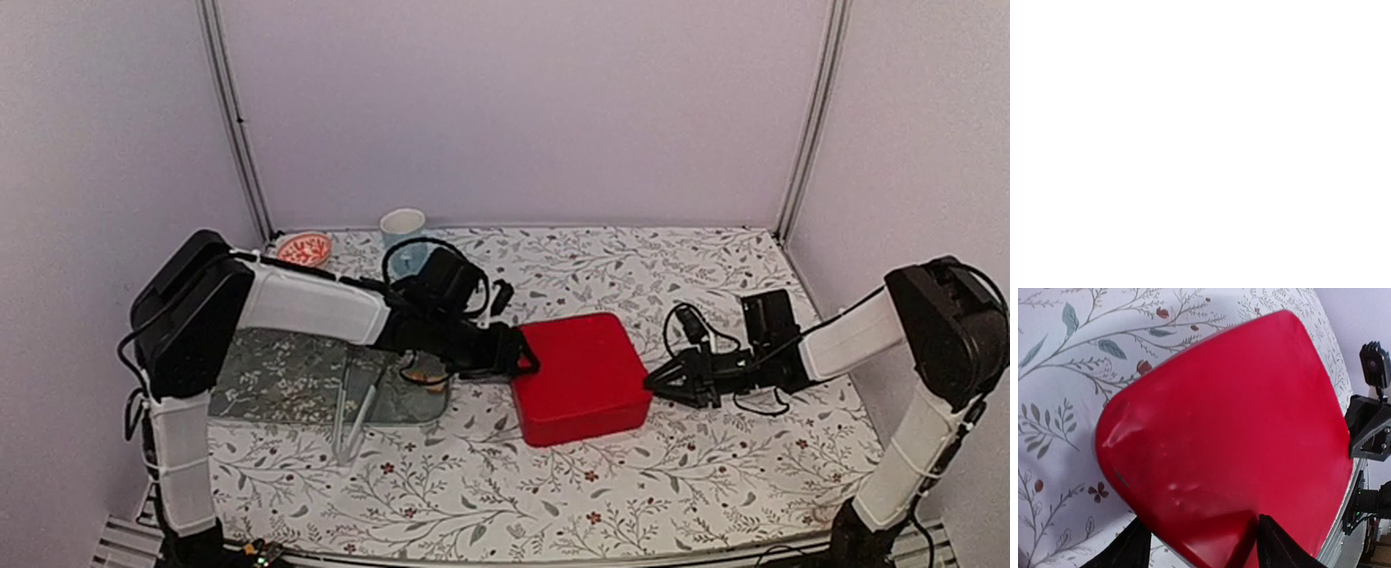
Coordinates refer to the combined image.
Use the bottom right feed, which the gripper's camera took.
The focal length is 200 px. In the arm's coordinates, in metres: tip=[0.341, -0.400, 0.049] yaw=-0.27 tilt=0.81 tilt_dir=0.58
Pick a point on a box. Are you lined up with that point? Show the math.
Box: pixel (1228, 434)
Where the gripper would land if lowered straight down: (1203, 525)
Error right in the picture ≈ 0.003 m
Error up in the picture ≈ 0.046 m
Picture right, in the arm's axes = (cos(yaw), sin(yaw)) = (cos(-0.27), sin(-0.27)) = (0.964, -0.267)
Picture up, in the arm's axes = (-sin(yaw), cos(yaw)) = (0.267, 0.964)
Move = error right × picture right + error up × picture up = 0.003 × (0.964, -0.267) + 0.046 × (0.267, 0.964) = (0.015, 0.044) m
Goal = tip + move = (0.341, -0.400) + (0.015, 0.044) = (0.356, -0.356) m
Distance to move = √(0.015² + 0.044²) = 0.046 m
Lined up (within 0.02 m)? 0.046 ≥ 0.02, so no
